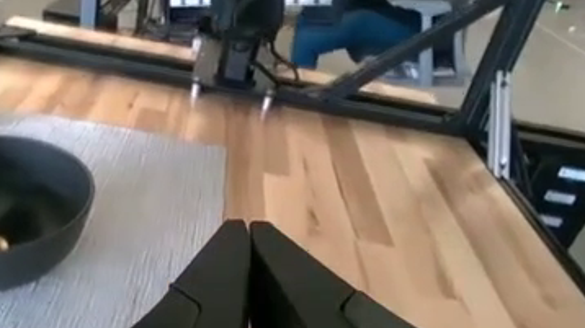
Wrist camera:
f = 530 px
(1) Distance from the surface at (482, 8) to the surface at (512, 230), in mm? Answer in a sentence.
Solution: distance from the surface at (512, 230) to the surface at (482, 8) is roughly 321 mm
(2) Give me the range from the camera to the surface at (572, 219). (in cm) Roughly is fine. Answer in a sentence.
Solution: The estimated depth of the surface at (572, 219) from the camera is 96 cm.
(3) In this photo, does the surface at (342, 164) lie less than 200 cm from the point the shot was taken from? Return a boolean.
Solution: true
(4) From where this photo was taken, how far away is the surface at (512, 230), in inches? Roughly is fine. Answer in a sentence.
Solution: From the viewpoint of this photo, the surface at (512, 230) is 27 in away.
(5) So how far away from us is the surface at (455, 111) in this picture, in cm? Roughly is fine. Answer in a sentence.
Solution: Relative to the camera, the surface at (455, 111) sits at a depth of 90 cm.
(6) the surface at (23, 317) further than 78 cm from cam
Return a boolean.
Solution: false
